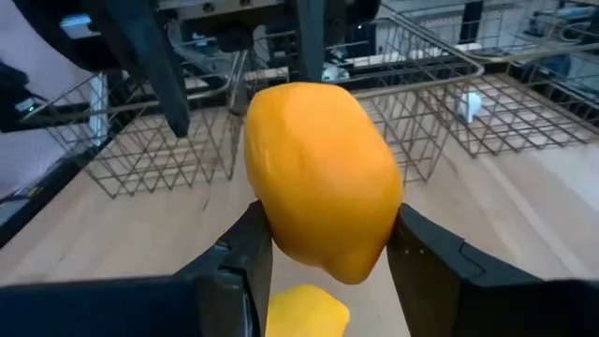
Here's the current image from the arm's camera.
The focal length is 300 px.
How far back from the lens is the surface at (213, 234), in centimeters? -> approx. 31.3 cm
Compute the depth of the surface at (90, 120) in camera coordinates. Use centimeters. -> approx. 53.4 cm
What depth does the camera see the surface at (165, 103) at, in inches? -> approx. 4.7 in
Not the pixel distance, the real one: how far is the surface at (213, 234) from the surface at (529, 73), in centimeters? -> approx. 54.5 cm
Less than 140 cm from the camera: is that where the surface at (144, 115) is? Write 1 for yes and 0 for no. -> 1
